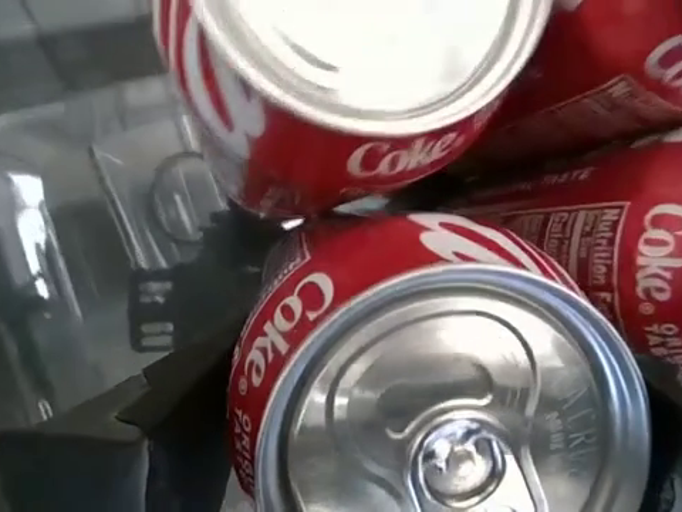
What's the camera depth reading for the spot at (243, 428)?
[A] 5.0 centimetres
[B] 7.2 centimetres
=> B
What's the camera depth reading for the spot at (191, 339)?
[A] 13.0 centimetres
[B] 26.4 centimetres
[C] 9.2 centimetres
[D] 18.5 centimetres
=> D
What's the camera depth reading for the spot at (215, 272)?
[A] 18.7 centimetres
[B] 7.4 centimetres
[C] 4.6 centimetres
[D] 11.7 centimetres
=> A
